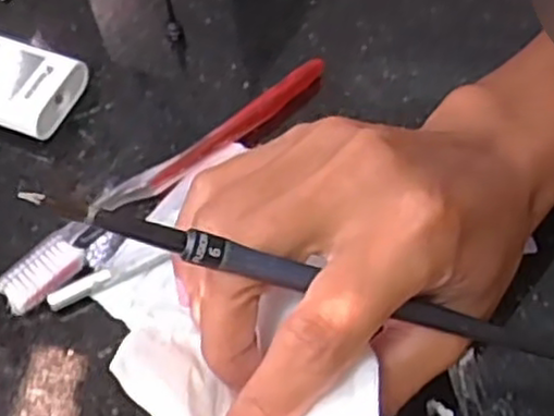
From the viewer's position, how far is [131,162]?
374mm

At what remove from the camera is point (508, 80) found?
0.295 m

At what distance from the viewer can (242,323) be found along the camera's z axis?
0.211 metres

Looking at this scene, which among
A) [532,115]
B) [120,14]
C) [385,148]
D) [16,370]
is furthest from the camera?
[120,14]

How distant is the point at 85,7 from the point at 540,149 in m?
0.279

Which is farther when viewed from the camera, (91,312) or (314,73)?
(314,73)

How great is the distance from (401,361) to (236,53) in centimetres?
23.4

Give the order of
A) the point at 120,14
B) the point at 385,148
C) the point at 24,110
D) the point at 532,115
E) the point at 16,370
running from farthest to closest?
the point at 120,14 → the point at 24,110 → the point at 16,370 → the point at 532,115 → the point at 385,148

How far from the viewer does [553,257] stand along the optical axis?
335mm

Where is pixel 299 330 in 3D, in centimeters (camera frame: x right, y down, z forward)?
(0.6, 3.1, 19.4)

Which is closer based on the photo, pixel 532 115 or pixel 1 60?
pixel 532 115

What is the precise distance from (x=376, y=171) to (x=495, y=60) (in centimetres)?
21.6

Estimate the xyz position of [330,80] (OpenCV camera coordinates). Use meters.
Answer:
(0.028, -0.066, 0.394)

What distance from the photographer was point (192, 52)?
416 mm

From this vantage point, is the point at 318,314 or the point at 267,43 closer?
the point at 318,314

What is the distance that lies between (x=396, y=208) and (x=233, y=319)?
54mm

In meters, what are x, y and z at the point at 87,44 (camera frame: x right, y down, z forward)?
(-0.103, -0.089, 0.419)

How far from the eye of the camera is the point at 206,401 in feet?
0.726

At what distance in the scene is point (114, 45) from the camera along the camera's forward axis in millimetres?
422

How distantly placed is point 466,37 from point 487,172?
186 mm

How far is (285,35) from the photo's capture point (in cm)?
41.8

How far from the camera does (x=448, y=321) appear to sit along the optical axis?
0.227 meters

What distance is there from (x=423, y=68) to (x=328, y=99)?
0.180 feet
